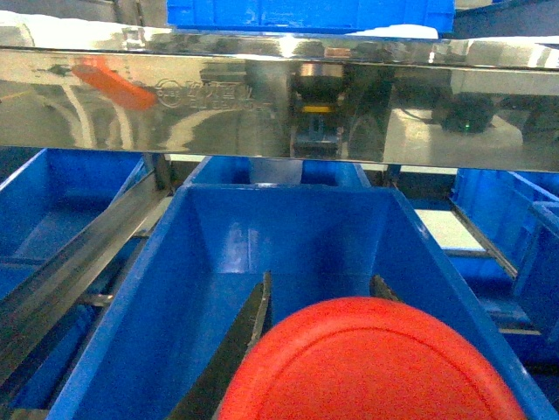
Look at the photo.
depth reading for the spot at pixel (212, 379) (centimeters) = 6.5
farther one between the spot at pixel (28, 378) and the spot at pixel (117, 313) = spot at pixel (28, 378)
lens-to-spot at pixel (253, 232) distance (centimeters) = 61.1
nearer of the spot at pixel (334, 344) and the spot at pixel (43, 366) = spot at pixel (334, 344)
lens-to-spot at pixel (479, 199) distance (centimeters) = 85.7
